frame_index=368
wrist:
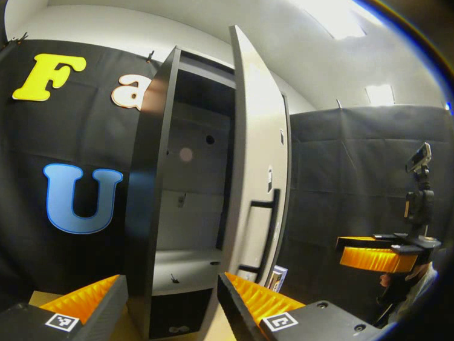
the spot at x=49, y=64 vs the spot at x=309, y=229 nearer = the spot at x=49, y=64
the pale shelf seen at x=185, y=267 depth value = 472 mm
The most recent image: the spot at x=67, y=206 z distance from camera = 510 mm
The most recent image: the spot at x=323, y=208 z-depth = 1189 mm
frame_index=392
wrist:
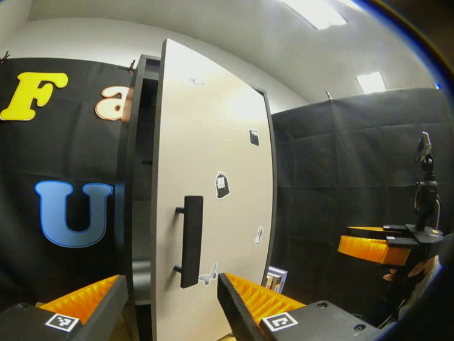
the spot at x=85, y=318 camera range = 53 mm
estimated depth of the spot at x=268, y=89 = 1739 mm
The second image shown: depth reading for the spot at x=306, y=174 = 1260 mm
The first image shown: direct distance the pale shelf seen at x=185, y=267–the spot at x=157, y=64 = 1075 mm
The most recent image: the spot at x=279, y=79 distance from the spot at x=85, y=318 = 2417 mm
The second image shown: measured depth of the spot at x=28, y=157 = 428 mm
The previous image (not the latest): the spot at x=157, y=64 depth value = 859 mm
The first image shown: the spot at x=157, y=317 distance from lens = 393 mm
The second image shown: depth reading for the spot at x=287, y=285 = 1124 mm
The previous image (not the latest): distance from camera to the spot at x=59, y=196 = 490 mm
